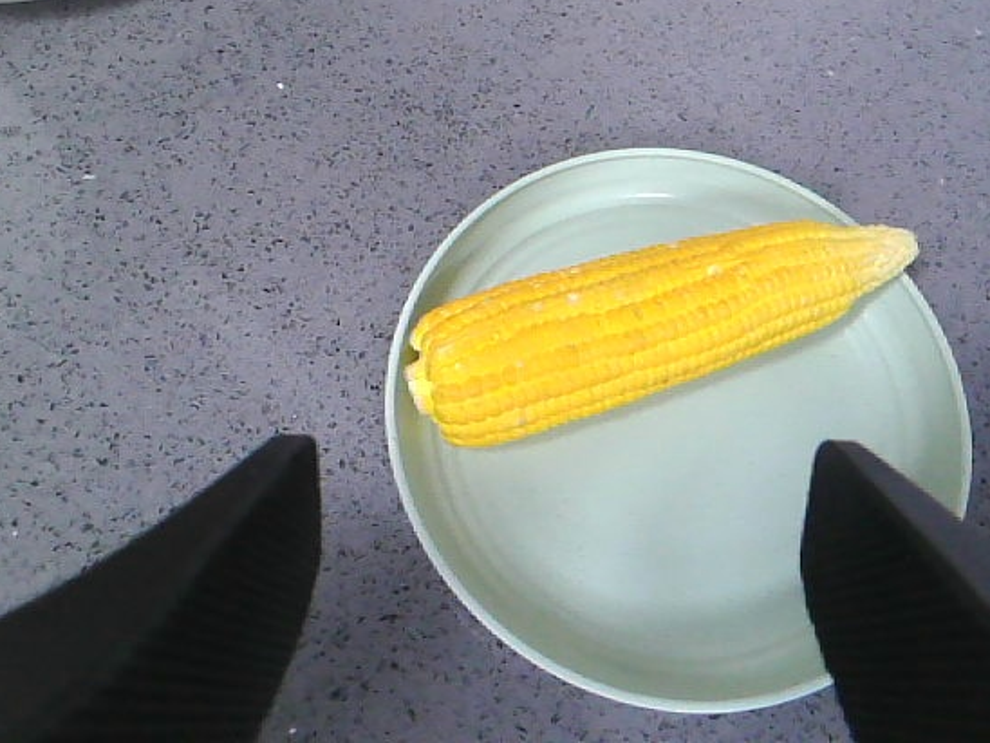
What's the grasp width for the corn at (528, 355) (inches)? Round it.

2 inches

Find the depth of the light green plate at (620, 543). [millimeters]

288 millimeters

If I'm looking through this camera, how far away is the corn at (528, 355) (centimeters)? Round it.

27 centimeters

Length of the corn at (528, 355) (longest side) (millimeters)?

178 millimeters

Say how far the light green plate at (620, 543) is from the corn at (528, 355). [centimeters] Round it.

7 centimeters

